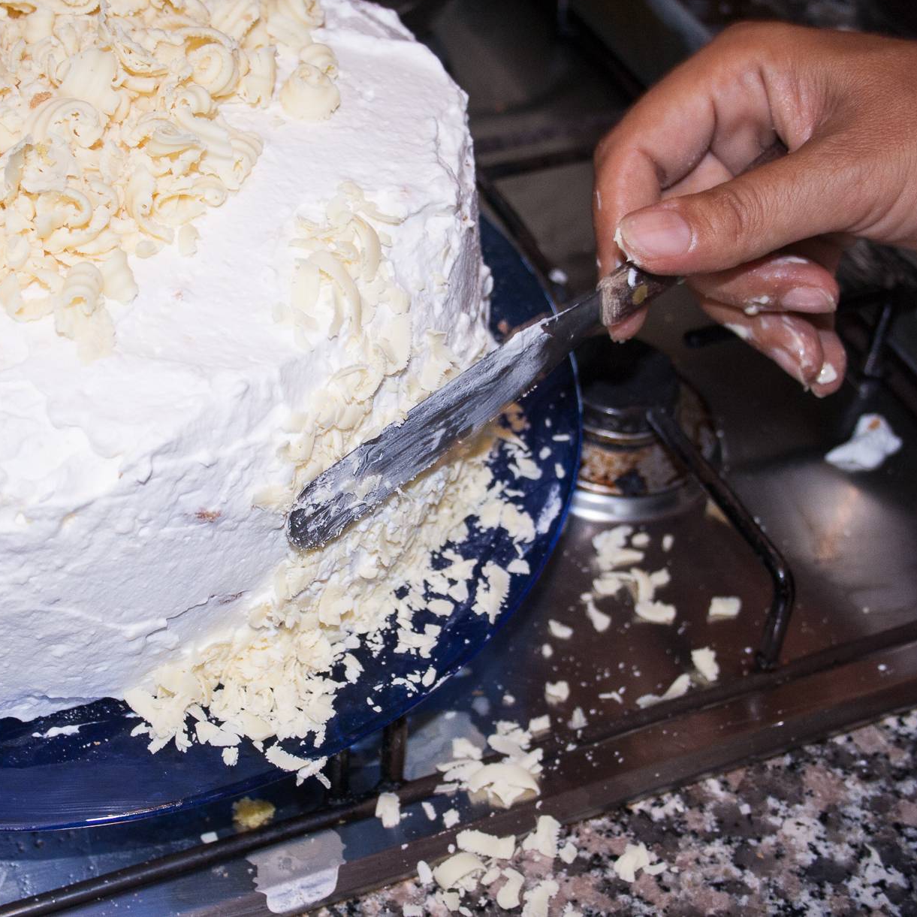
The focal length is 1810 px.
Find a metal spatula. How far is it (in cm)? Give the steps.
Location: (460, 408)
Edges: (288, 534), (646, 272)
Size in the image = √((646 - 288)² + (534 - 272)²) = 444 px
Actual size ≈ 11.4 cm
Distance from the camera = focal length × actual size / size in the image = 1810 × 11.4 / 444 = 46.5 cm
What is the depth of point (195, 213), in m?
0.45
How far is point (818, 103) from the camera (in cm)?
51.6
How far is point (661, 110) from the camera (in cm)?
53.5
